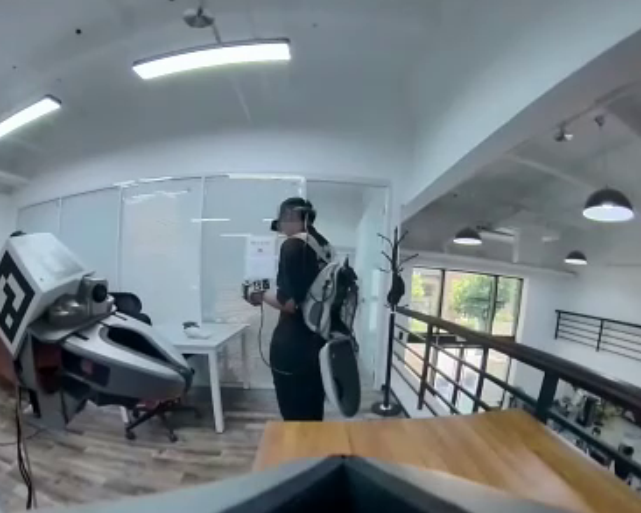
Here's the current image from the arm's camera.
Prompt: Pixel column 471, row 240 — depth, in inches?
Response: 169.7 inches.

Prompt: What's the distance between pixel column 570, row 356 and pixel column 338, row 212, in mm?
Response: 6937 millimetres.

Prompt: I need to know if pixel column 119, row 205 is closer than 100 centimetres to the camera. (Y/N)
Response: N.

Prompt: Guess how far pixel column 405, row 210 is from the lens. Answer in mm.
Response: 2916 millimetres.

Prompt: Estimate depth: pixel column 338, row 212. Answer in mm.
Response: 3082 millimetres.

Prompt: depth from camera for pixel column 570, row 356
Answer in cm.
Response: 468.6 centimetres.

